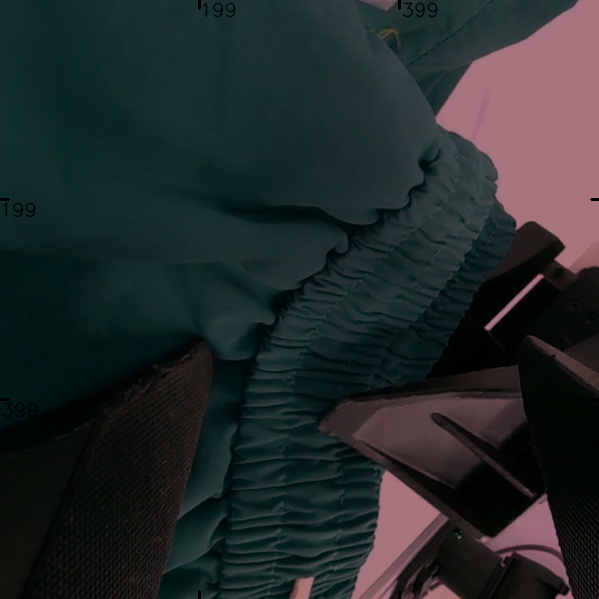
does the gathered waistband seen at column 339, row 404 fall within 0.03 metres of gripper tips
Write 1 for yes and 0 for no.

1

